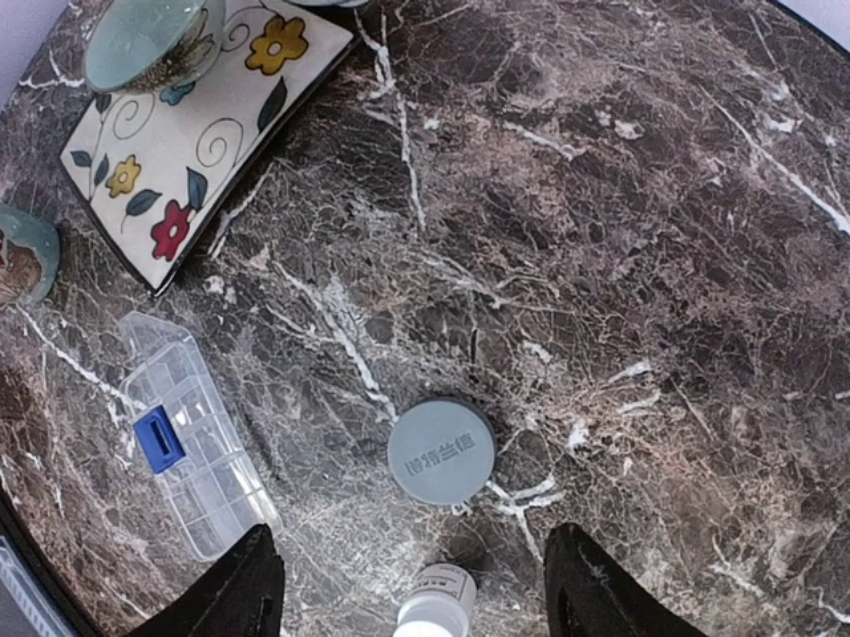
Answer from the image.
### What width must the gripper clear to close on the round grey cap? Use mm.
50 mm

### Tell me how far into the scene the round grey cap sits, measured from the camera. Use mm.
206 mm

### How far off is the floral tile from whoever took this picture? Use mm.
275 mm

